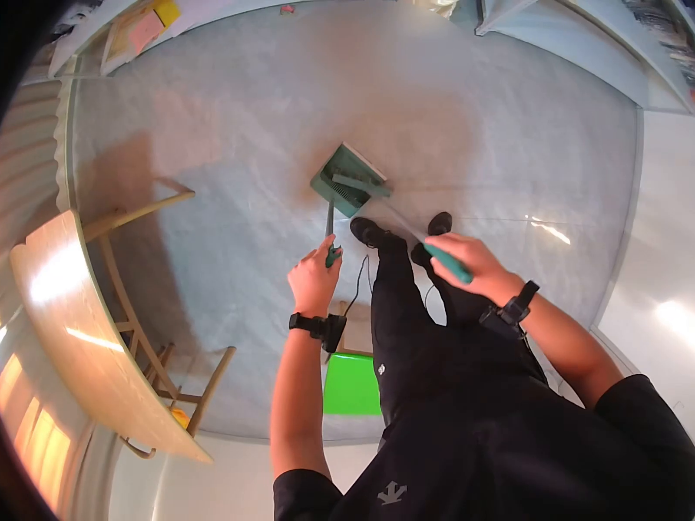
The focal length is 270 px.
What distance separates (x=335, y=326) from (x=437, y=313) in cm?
72.9

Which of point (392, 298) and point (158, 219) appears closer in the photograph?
point (392, 298)

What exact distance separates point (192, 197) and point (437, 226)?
1.204 m

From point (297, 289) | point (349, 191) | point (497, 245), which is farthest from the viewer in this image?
point (497, 245)

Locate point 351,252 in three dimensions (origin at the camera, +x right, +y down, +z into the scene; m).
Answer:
(0.018, -0.038, 1.219)

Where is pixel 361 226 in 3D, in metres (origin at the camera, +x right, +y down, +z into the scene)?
(0.062, -0.150, 1.182)

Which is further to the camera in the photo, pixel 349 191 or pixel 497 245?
pixel 497 245

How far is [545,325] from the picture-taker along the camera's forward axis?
29.9cm

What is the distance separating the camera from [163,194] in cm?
108.1

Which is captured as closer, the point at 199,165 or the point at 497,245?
the point at 199,165

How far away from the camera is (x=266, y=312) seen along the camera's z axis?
1.427 metres

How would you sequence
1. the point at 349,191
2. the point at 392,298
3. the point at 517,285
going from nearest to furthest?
the point at 517,285 < the point at 392,298 < the point at 349,191

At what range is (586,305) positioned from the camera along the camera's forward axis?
4.816 feet

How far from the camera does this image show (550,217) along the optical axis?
1.203 m

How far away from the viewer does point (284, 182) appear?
115.4 cm

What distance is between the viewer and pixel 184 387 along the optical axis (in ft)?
5.525

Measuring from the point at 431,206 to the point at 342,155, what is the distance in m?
0.480

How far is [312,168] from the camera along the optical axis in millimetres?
1148

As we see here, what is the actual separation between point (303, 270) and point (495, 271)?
1.026 ft

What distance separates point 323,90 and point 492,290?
1.083m

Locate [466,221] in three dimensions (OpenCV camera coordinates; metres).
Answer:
(0.587, -0.199, 1.233)

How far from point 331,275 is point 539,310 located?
0.347 m

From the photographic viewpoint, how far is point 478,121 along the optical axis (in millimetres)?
1007
